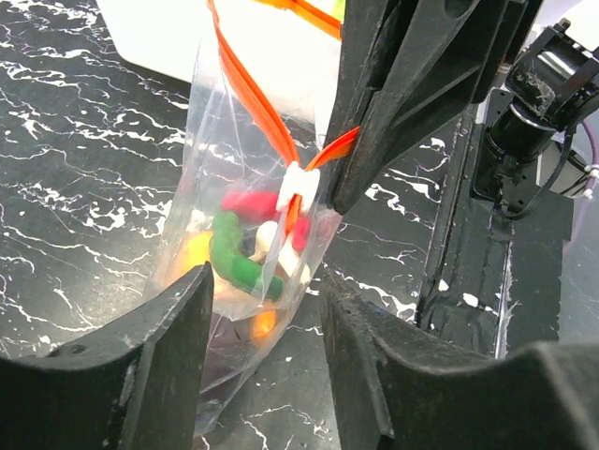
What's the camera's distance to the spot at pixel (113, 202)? 42.0 centimeters
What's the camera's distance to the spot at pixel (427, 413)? 5.3 centimeters
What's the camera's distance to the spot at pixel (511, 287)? 42.0 centimeters
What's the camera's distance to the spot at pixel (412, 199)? 46.8 centimeters
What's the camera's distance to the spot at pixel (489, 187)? 48.5 centimeters
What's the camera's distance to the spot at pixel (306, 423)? 33.2 centimeters
